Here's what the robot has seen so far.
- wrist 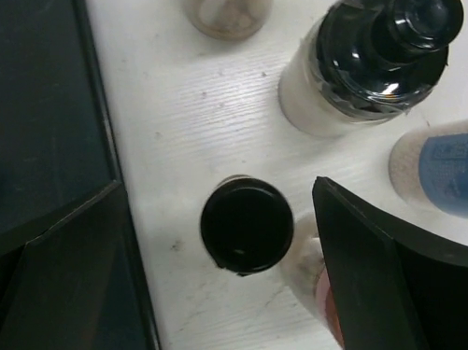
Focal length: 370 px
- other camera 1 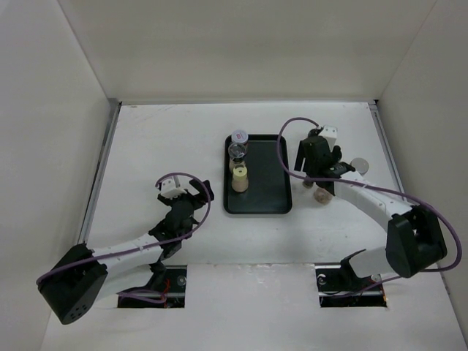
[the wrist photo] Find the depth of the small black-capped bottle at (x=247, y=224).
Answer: approx. 15.1 cm
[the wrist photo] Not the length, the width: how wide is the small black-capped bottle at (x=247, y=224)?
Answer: approx. 3.9 cm
